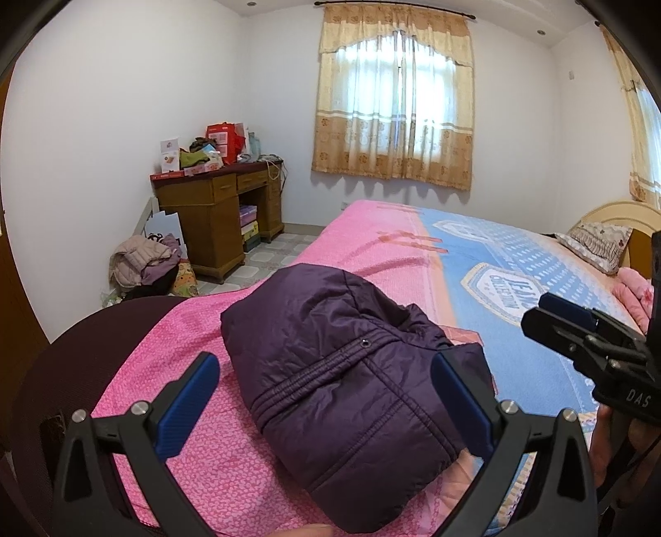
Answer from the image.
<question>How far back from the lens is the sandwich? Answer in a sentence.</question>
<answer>I can't spot any sandwich.</answer>
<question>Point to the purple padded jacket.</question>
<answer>(x=351, y=371)</answer>
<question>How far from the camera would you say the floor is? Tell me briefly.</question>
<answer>About 2.03 m from the camera.</answer>
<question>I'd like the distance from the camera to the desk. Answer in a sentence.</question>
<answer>I'd say 1.48 m.</answer>
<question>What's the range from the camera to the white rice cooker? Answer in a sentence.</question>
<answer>I can't find the white rice cooker in this picture.</answer>
